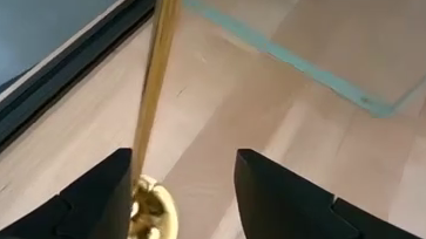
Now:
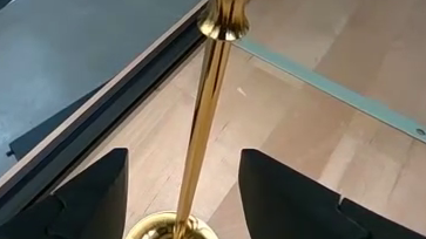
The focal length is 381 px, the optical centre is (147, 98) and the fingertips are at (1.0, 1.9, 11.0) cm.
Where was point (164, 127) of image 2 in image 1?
[122, 89]
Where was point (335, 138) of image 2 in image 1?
[286, 105]
